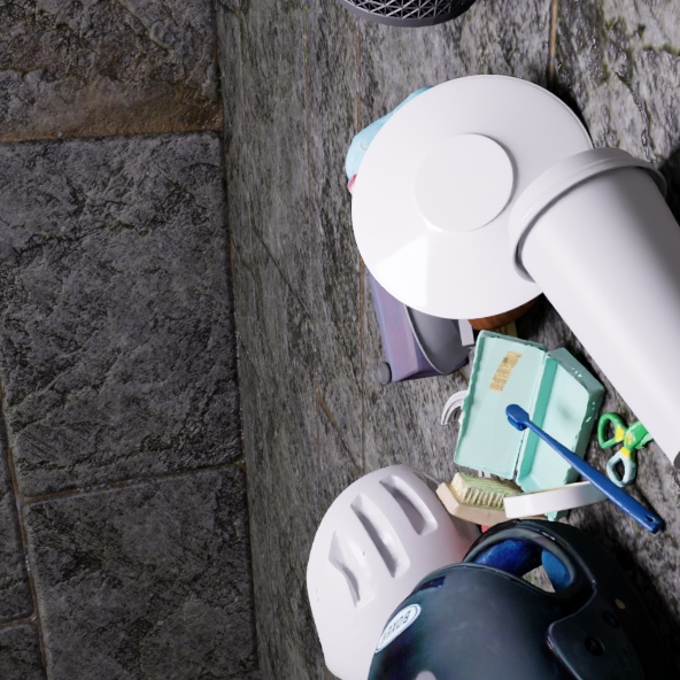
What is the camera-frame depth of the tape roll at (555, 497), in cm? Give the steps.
Opposite edges: (504, 511), (599, 491)
Physical size across the line of sight: about 8.9 cm
Size in pixels = sqrt((599 - 504)^2 + (511 - 491)^2) = 97 px
Focal length: about 1050 px
Depth = focal length * physical size / size in pixels = 1050 * 8.9 / 97 = 96.3 cm
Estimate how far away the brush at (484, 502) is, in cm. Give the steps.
Opposite edges: (436, 490), (522, 491)
Physical size across the line of sight: about 9.0 cm
Size in pixels = sqrt((522 - 436)^2 + (491 - 490)^2) = 86 px
Depth = focal length * physical size / size in pixels = 1050 * 9.0 / 86 = 109.9 cm
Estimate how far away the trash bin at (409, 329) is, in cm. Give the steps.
Opposite edges: (382, 287), (382, 383)
Physical size across the line of sight: about 11.9 cm
Size in pixels = 383 - 287 = 96 px
Depth = focal length * physical size / size in pixels = 1050 * 11.9 / 96 = 130.2 cm
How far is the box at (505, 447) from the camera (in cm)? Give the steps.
Opposite edges: (565, 348), (519, 487)
Physical size across the line of sight: about 14.3 cm
Size in pixels = sqrt((565 - 519)^2 + (487 - 348)^2) = 146 px
Depth = focal length * physical size / size in pixels = 1050 * 14.3 / 146 = 102.8 cm
